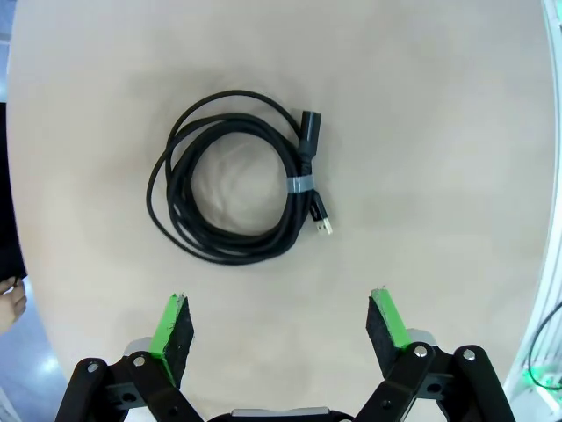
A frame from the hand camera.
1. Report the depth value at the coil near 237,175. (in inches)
10.1 inches
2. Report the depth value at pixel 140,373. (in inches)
3.4 inches
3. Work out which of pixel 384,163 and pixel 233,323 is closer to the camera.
Pixel 384,163
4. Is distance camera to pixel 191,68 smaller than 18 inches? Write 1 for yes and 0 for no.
1
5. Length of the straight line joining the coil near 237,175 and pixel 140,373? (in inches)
7.5 inches
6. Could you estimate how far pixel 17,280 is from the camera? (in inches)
18.6 inches
